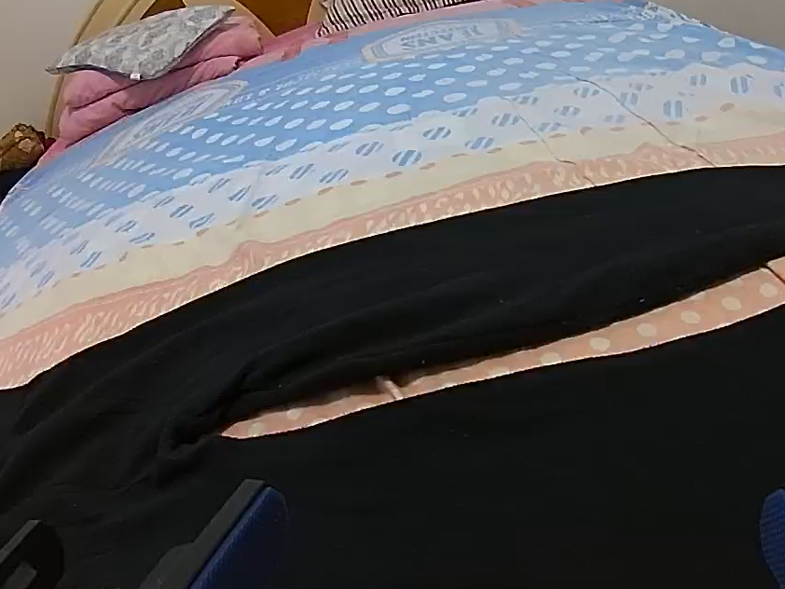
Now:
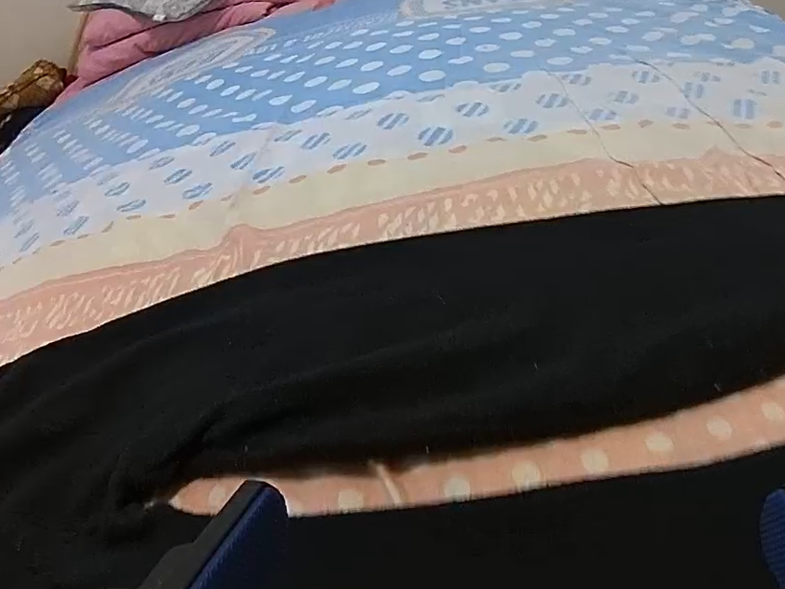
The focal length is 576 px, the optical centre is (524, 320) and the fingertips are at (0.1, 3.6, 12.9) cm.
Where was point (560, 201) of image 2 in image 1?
[515, 194]
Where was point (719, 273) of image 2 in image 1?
[644, 228]
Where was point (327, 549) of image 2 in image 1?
[349, 464]
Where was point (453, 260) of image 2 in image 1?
[433, 242]
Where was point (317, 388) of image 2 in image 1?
[334, 334]
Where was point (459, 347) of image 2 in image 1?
[442, 295]
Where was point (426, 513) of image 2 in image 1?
[427, 405]
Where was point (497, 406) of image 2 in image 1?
[474, 329]
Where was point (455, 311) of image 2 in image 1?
[437, 275]
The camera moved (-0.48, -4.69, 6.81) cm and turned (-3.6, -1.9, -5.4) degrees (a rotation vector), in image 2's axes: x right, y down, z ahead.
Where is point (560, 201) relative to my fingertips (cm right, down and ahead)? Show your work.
Match in image 1: (515, 194)
Lens distortion: small
Corrected for the turn = (515, 194) rotated by (3.6, 1.9, 5.4) degrees = (548, 156)
Shift in y = 156 − 201 = -45 px
Pixels from centre = 156 − 320 = -164 px
Depth = (focal length × move down − pixels from centre × move ahead) / shift = (576 × (-4.69) − (-164) × 6.81) / (-45) = (-2701.44 − (-1116.84)) / (-45) = -1584.6 / (-45) = 35.2 cm
Right of the camera = (x − centre x) × depth / focal length = (560 − 524) × 35.2 / 576 = 2.2 cm
Down from the camera = (y − centre y) × depth / focal length = (201 − 320) × 35.2 / 576 = -7.3 cm
From the fingertips = (right, down, depth) − fingertips = (2.2, -7.3, 35.2) − (0.1, 3.6, 12.9) = (2.1, -10.9, 22.3) cm
If I closed now, would that point be between the fingertips? no
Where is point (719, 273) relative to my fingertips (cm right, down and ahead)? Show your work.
Match in image 1: (644, 228)
Lens distortion: small
Corrected for the turn = (644, 228) rotated by (3.6, 1.9, 5.4) degrees = (676, 203)
Shift in y = 203 − 273 = -70 px
Pixels from centre = 203 − 320 = -117 px
Depth = (focal length × move down − pixels from centre × move ahead) / shift = (576 × (-4.69) − (-117) × 6.81) / (-70) = (-2701.44 − (-796.77)) / (-70) = -1904.67 / (-70) = 27.2 cm
Right of the camera ≈ 9.6 cm
Down from the camera ≈ -2.3 cm
From the fingertips = (right, down, depth) − fingertips = (9.6, -2.3, 27.2) − (0.1, 3.6, 12.9) = (9.5, -5.9, 14.3) cm
If I closed now, would that point be between the fingertips? no
